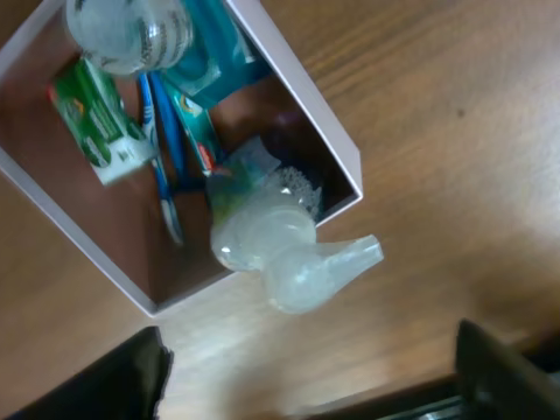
To reach the green packet located at x=114, y=145 starting at the bottle located at x=265, y=237, which would be the wrong way to move in the image, left or right?
Right

If this photo were placed immediately to the right of another photo, would the green packet located at x=114, y=145 be closer to the join than to this photo's outer edge?
Yes

